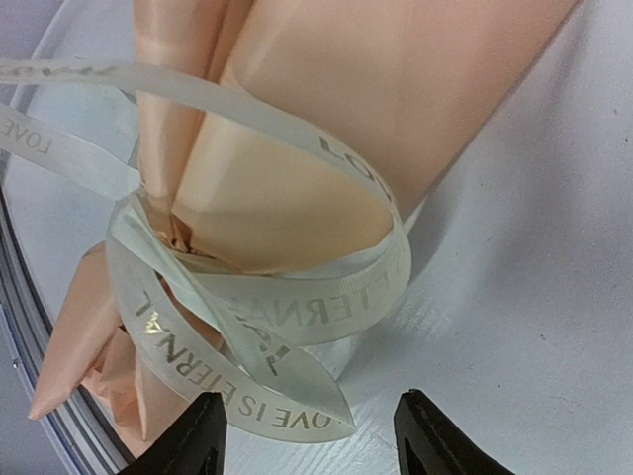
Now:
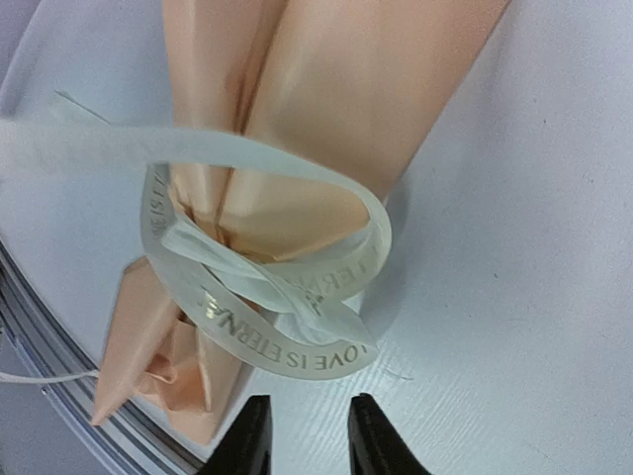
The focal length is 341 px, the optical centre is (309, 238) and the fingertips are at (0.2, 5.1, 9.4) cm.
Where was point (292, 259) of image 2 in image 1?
[268, 275]
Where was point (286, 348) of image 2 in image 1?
[242, 390]
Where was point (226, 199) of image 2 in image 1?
[183, 180]
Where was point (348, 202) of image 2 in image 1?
[355, 205]
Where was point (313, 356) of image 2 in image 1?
[274, 407]
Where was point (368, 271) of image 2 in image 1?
[371, 307]
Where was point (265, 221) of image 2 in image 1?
[232, 217]
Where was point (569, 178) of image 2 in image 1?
out of view
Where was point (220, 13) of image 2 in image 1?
out of view
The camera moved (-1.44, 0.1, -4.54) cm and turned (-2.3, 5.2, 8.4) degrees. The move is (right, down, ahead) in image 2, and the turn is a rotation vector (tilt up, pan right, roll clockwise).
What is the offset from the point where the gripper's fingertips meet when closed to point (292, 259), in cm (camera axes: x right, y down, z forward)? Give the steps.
Match in image 1: (268, 275)
Lens distortion: small
Corrected for the turn = (268, 275) rotated by (2.3, -5.2, -8.4) degrees = (241, 270)
Shift in x = 241 - 292 = -51 px
Pixels from centre = 241 - 309 = -68 px
Depth = (focal length × move right - pixels from centre × move ahead) / shift = (341 × (-1.44) - (-68) × (-4.54)) / (-51) = (-491.04 - 308.72) / (-51) = -799.76 / (-51) = 15.7 cm
Right of the camera = (x - centre x) × depth / focal length = (292 - 309) × 15.7 / 341 = -0.8 cm
Down from the camera = (y - centre y) × depth / focal length = (259 - 238) × 15.7 / 341 = 1.0 cm
Offset = (right, down, depth) - fingertips = (-0.8, 1.0, 15.7) - (0.2, 5.1, 9.4) = (-1.0, -4.1, 6.3) cm
Between the fingers? no
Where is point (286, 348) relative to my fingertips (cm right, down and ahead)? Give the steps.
Match in image 1: (242, 390)
Lens distortion: large, but it mostly cancels out here
Corrected for the turn = (242, 390) rotated by (2.3, -5.2, -8.4) degrees = (233, 387)
Shift in x = 233 - 286 = -53 px
Pixels from centre = 233 - 309 = -76 px
Depth = (focal length × move right - pixels from centre × move ahead) / shift = (341 × (-1.44) - (-76) × (-4.54)) / (-53) = (-491.04 - 345.04) / (-53) = -836.08 / (-53) = 15.8 cm
Right of the camera ≈ -1.1 cm
Down from the camera ≈ 5.3 cm
Offset = (right, down, depth) - fingertips = (-1.1, 5.3, 15.8) - (0.2, 5.1, 9.4) = (-1.3, 0.2, 6.4) cm
Between the fingers? no
